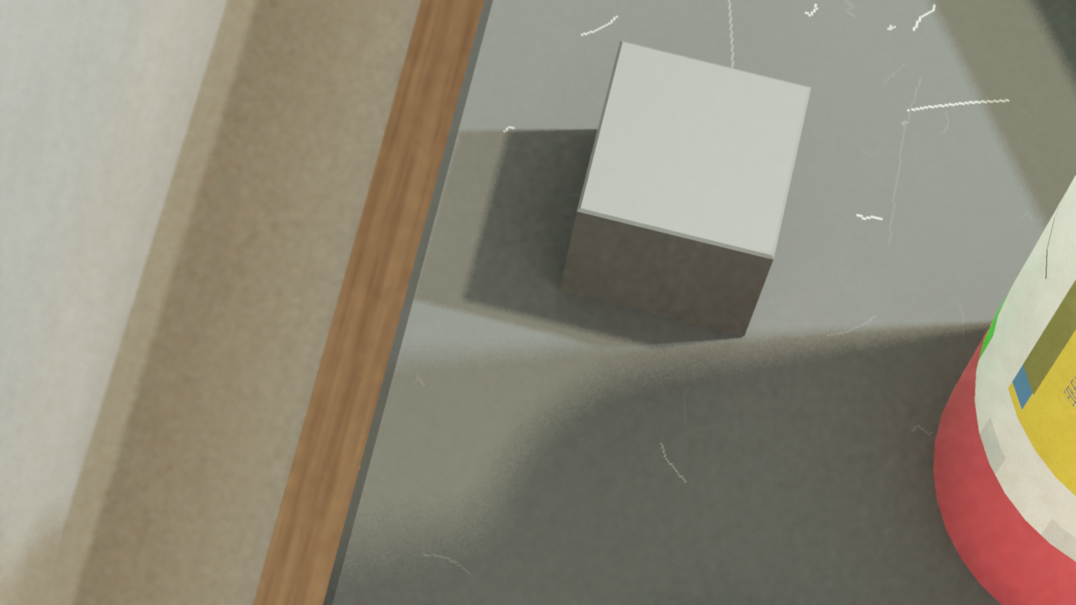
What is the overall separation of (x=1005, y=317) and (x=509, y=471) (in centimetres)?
11.1

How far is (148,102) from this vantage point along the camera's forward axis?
2.164ft

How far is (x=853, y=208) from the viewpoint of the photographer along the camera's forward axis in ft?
2.051

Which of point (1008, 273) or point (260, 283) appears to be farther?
point (260, 283)

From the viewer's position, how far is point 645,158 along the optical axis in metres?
0.580

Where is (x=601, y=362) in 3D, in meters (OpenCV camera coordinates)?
(0.013, 0.013, 0.605)

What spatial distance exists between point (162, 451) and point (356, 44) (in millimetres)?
316

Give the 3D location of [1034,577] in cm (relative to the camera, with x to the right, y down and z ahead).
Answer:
(9.9, 5.5, 57.1)

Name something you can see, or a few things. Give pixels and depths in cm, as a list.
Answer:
- block (685, 188): 57.8 cm

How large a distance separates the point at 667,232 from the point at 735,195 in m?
0.016

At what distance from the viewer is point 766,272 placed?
0.580m

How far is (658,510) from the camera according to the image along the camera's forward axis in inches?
23.34

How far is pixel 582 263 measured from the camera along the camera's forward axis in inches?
23.46

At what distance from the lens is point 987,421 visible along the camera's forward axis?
0.556m

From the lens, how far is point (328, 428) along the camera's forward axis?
4.172 ft

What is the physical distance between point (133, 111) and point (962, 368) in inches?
7.61

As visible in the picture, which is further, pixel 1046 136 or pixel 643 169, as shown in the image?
pixel 1046 136

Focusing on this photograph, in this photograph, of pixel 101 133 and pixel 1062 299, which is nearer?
pixel 1062 299
